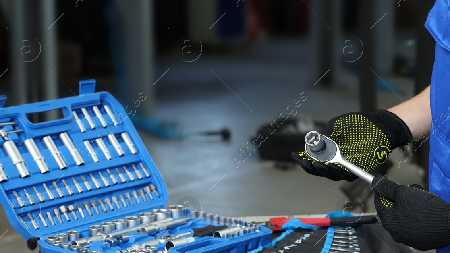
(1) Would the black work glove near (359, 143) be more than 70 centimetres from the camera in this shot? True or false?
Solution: true
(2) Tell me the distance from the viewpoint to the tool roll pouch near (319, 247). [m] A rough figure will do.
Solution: Roughly 1.73 metres from the viewpoint.
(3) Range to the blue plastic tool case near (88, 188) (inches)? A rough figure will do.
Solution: Close to 72 inches.
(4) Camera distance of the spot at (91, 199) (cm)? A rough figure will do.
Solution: About 185 centimetres from the camera.
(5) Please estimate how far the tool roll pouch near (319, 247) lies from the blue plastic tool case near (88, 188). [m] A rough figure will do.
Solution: It's about 0.45 metres.
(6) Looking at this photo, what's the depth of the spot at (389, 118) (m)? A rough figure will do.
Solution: About 1.72 metres.
